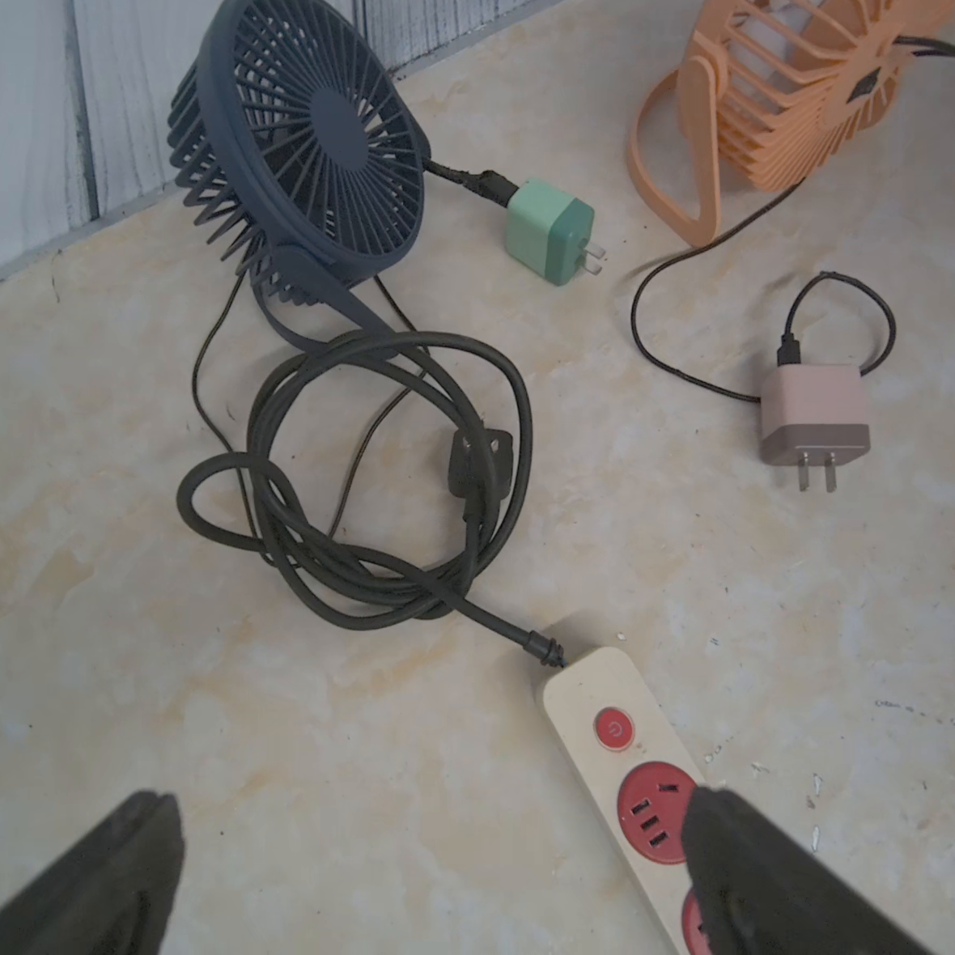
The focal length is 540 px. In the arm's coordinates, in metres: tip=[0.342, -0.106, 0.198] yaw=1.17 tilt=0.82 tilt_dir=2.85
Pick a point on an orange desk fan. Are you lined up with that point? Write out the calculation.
Orange desk fan: pixel (798, 56)
Going straight down, the gripper lands at: (455, 737)
Gap right in the image ≈ 0.166 m
Gap up in the image ≈ 0.273 m
Image right, in the arm's axes = (cos(yaw), sin(yaw)) = (cos(1.17), sin(1.17)) = (0.390, 0.921)
Image up, in the arm's axes = (-sin(yaw), cos(yaw)) = (-0.921, 0.390)
Move = gap right · image right + gap up · image up = 0.166 · (0.390, 0.921) + 0.273 · (-0.921, 0.390) = (-0.187, 0.259) m
New position = tip + move = (0.342, -0.106) + (-0.187, 0.259) = (0.155, 0.153) m
Distance to move = √((-0.187)² + 0.259²) = 0.319 m
Lined up (within 0.02 m)? 0.319 ≥ 0.02, so no
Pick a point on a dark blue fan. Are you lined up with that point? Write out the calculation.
Dark blue fan: pixel (296, 137)
Going straight down, the gripper lands at: (455, 737)
Gap right in the image ≈ -0.065 m
Gap up in the image ≈ 0.254 m
Image right, in the arm's axes = (cos(yaw), sin(yaw)) = (cos(1.17), sin(1.17)) = (0.390, 0.921)
Image up, in the arm's axes = (-sin(yaw), cos(yaw)) = (-0.921, 0.390)
Move = gap right · image right + gap up · image up = -0.065 · (0.390, 0.921) + 0.254 · (-0.921, 0.390) = (-0.259, 0.039) m
New position = tip + move = (0.342, -0.106) + (-0.259, 0.039) = (0.083, -0.067) m
Distance to move = √((-0.259)² + 0.039²) = 0.262 m
Lined up (within 0.02 m)? 0.262 ≥ 0.02, so no
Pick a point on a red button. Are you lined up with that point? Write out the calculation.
Red button: pixel (615, 730)
Going straight down, the gripper lands at: (455, 737)
Gap right in the image ≈ 0.070 m
Gap up in the image ≈ 0.005 m
Image right, in the arm's axes = (cos(yaw), sin(yaw)) = (cos(1.17), sin(1.17)) = (0.390, 0.921)
Image up, in the arm's axes = (-sin(yaw), cos(yaw)) = (-0.921, 0.390)
Move = gap right · image right + gap up · image up = 0.070 · (0.390, 0.921) + 0.005 · (-0.921, 0.390) = (0.023, 0.066) m
New position = tip + move = (0.342, -0.106) + (0.023, 0.066) = (0.365, -0.040) m
Distance to move = √(0.023² + 0.066²) = 0.070 m
Lined up (within 0.02 m)? 0.070 ≥ 0.02, so no
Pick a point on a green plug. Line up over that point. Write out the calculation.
Green plug: pixel (550, 244)
Going straight down, the gripper lands at: (455, 737)
Gap right in the image ≈ 0.062 m
Gap up in the image ≈ 0.243 m
Image right, in the arm's axes = (cos(yaw), sin(yaw)) = (cos(1.17), sin(1.17)) = (0.390, 0.921)
Image up, in the arm's axes = (-sin(yaw), cos(yaw)) = (-0.921, 0.390)
Move = gap right · image right + gap up · image up = 0.062 · (0.390, 0.921) + 0.243 · (-0.921, 0.390) = (-0.200, 0.152) m
New position = tip + move = (0.342, -0.106) + (-0.200, 0.152) = (0.142, 0.046) m
Distance to move = √((-0.200)² + 0.152²) = 0.251 m
Already lined up (within 0.02 m)? 0.251 ≥ 0.02, so no
